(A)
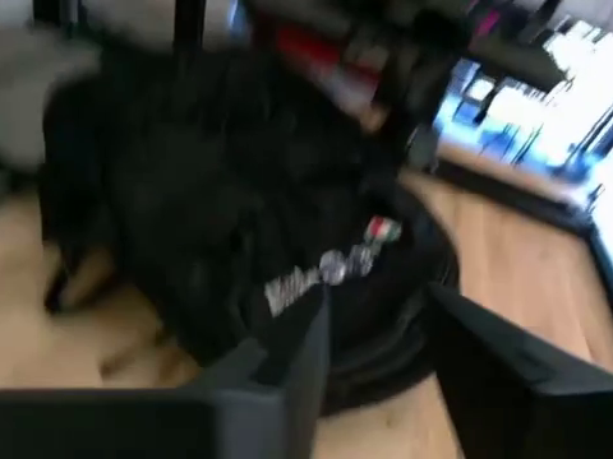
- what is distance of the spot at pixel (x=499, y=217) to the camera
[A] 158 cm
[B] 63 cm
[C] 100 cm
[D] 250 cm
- B
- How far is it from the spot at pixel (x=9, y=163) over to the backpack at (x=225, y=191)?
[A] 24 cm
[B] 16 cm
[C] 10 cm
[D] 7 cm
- A
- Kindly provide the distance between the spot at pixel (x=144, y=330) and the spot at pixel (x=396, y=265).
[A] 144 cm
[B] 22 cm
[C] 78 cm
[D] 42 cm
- B
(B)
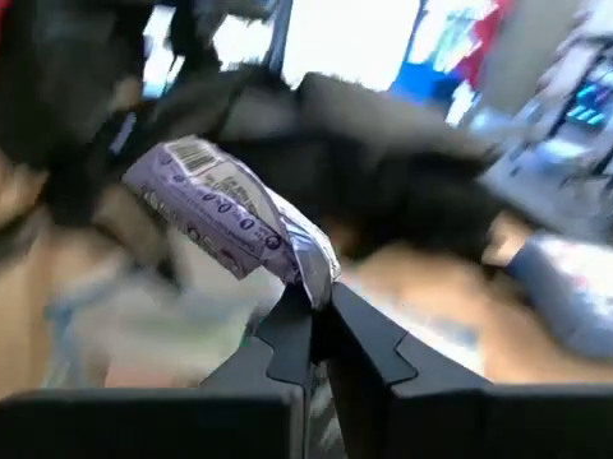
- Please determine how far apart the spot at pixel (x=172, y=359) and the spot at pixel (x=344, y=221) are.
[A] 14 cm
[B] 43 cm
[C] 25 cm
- C
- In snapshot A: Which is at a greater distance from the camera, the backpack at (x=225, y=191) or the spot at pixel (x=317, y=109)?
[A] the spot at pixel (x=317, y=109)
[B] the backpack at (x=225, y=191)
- A
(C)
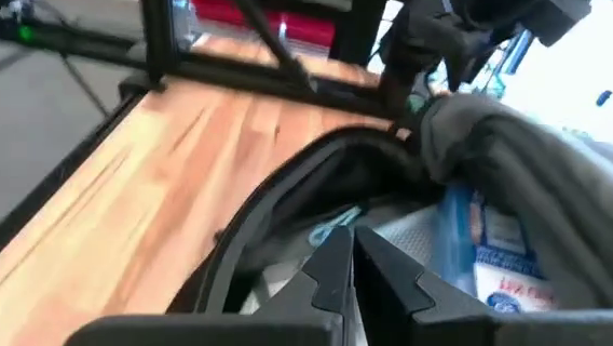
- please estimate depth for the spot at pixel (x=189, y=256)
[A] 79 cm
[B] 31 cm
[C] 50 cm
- B
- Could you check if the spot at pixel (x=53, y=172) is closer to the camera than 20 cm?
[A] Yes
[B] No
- B
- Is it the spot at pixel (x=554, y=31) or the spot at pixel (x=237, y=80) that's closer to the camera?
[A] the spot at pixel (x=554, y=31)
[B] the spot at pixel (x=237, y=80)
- A
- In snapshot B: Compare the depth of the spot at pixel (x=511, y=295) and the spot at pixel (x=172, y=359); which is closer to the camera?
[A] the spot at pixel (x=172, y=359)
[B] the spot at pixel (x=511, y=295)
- A
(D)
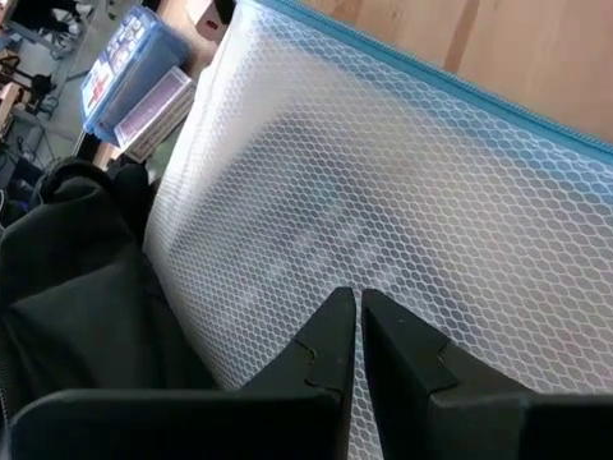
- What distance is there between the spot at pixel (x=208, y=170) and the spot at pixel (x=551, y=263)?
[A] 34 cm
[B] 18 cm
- B
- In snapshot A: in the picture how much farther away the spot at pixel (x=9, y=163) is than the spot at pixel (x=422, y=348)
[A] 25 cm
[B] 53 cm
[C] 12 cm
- C
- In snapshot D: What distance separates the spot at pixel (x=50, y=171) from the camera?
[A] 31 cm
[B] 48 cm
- A
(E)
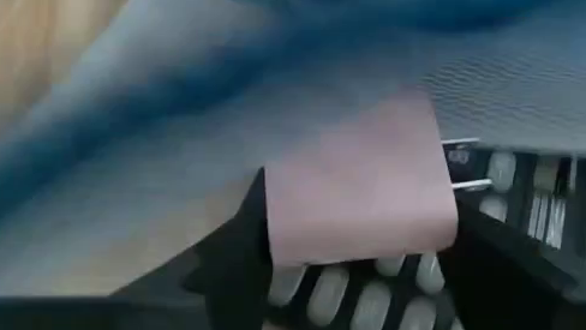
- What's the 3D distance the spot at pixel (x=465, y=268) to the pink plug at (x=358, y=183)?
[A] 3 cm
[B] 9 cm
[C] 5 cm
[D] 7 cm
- A
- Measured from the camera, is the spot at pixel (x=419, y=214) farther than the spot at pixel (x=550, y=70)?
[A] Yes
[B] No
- B
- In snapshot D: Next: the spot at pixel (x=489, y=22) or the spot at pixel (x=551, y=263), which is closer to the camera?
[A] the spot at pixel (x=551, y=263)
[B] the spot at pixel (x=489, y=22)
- A
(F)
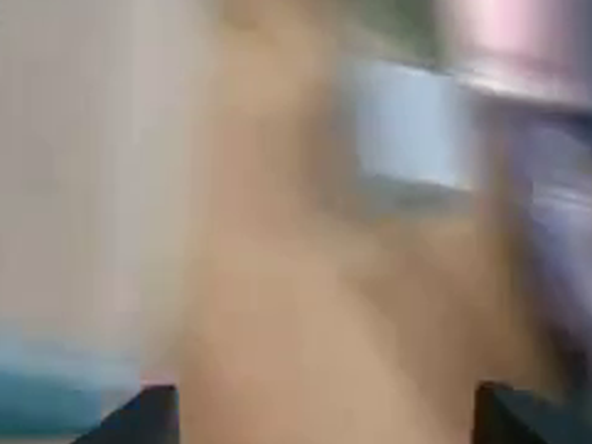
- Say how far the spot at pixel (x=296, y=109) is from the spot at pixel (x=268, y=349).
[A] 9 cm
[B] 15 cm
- A
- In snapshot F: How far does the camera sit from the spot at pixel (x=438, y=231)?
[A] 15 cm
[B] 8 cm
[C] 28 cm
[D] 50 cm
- C
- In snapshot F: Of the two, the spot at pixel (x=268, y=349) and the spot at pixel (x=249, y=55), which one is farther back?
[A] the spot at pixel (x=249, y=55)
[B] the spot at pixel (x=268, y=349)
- A
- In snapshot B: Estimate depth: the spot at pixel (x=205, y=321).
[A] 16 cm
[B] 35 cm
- B
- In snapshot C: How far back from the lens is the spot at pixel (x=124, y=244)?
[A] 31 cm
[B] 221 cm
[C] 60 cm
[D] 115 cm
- A
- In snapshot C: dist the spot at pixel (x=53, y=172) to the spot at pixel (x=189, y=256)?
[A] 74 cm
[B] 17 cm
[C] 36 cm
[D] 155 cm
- B
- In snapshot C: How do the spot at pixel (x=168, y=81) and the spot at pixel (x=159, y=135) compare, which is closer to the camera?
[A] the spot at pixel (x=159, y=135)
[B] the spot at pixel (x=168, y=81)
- A
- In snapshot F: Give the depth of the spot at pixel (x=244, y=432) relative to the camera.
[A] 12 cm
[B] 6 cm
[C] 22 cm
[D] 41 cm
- C
